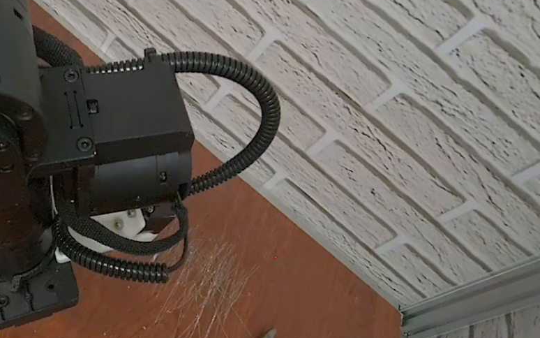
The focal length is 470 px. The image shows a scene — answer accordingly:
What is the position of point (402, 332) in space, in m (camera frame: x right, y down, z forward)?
(0.179, 0.226, 0.797)

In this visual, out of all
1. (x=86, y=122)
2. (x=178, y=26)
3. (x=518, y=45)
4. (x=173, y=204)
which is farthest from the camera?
(x=178, y=26)

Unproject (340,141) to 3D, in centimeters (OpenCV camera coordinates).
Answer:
(8.0, -3.2, 68.5)

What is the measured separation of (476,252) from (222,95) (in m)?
0.378

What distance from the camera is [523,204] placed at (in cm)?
68.0

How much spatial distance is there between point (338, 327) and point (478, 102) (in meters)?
0.293

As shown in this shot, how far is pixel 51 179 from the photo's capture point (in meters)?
0.195

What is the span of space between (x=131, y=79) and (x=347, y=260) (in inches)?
25.16

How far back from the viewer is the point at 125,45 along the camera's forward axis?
660 millimetres

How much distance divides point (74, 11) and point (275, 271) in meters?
0.441

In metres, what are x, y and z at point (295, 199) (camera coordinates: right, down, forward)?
(0.029, 0.043, 0.753)

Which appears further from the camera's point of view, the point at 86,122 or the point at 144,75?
the point at 144,75

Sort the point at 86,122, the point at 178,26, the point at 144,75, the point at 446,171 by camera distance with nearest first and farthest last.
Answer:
the point at 86,122 → the point at 144,75 → the point at 178,26 → the point at 446,171

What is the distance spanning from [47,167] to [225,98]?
0.513m

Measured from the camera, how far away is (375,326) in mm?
725

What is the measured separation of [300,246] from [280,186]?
0.294 feet

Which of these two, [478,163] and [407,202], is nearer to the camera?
[478,163]

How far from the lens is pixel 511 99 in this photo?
61.3 centimetres

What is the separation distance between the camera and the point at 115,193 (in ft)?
0.678

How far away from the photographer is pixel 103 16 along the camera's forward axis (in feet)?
2.099

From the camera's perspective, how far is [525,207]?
0.681 metres

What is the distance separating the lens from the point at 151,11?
0.625 metres

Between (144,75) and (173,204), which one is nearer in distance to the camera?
(144,75)
